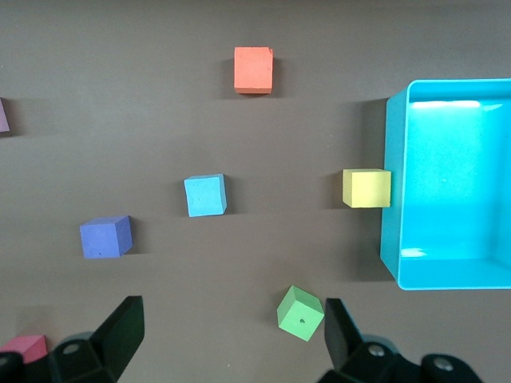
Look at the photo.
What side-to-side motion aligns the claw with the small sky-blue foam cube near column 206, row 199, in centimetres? 7.0 cm left
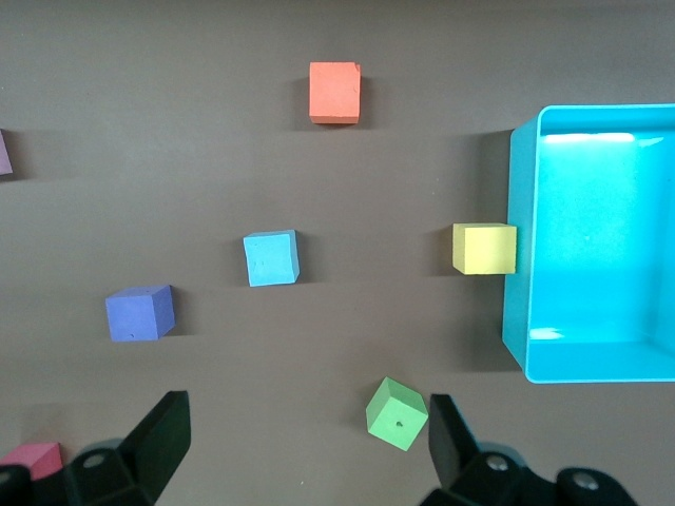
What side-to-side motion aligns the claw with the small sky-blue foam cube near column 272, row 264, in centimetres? 7.0 cm left
